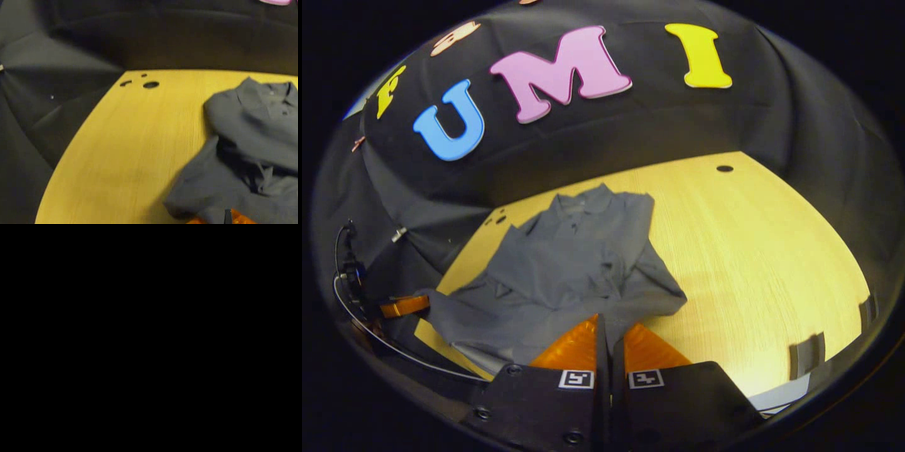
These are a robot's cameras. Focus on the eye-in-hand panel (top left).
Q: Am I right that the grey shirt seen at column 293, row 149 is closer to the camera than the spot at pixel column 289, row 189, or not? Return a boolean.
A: False
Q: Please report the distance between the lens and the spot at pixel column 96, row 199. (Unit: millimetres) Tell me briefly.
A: About 265 mm.
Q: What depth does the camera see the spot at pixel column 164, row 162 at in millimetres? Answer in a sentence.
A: The spot at pixel column 164, row 162 sits about 308 mm away.
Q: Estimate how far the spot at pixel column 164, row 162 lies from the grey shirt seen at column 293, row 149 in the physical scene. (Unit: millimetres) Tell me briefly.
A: Approximately 217 mm.
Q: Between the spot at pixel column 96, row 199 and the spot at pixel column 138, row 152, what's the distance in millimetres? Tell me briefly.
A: Roughly 125 mm in a straight line.
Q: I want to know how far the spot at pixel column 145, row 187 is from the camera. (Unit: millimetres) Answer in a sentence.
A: It's about 269 mm away.
